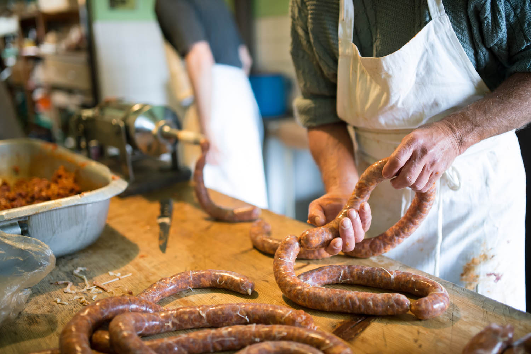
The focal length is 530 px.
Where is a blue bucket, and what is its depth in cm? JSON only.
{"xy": [269, 93], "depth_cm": 230.9}
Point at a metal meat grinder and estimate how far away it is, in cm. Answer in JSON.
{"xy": [135, 142], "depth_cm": 124.9}
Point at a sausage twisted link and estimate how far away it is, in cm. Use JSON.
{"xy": [143, 304], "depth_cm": 79.8}
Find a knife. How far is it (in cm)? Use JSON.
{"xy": [164, 222], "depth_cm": 111.2}
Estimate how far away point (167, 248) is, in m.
1.01
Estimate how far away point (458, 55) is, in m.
0.89
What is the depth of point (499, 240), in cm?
96.5
